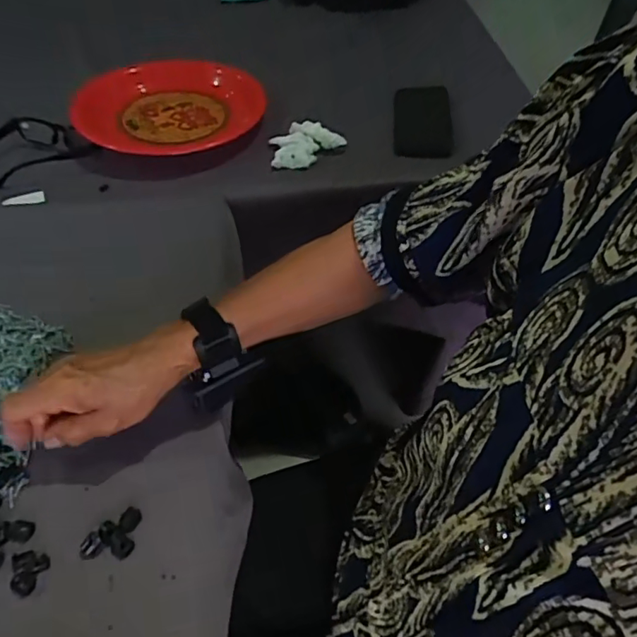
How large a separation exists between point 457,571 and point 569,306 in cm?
14.1

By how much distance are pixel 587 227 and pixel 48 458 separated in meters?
0.420

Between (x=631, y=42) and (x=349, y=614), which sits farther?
(x=349, y=614)

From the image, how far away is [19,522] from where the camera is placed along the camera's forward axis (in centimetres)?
40.6

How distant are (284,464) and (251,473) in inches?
2.41

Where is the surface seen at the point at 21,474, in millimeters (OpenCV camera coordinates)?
(-235, 123, 432)

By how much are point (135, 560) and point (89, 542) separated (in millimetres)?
37

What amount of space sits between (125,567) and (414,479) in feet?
0.708

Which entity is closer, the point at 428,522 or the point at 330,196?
the point at 428,522

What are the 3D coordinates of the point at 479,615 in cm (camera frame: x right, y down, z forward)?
(7.4, 13.7, 25.1)

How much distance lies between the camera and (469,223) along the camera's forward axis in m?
0.334

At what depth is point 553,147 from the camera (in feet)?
0.857

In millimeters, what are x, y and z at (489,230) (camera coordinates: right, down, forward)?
(96, -50, 308)

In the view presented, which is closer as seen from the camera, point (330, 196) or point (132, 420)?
point (132, 420)

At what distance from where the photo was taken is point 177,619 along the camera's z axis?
0.369 metres

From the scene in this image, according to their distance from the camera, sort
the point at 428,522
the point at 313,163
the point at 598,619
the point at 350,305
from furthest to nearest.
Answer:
the point at 313,163 > the point at 350,305 > the point at 428,522 > the point at 598,619

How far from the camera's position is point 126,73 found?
0.742 meters

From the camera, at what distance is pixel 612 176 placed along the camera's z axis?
0.237 m

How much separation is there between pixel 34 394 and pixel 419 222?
299mm

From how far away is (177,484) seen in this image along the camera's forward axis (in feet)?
1.397

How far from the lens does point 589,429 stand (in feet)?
0.686

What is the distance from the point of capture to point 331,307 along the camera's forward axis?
0.448 m

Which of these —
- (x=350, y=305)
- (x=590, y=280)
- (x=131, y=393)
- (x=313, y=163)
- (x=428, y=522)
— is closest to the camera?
(x=590, y=280)
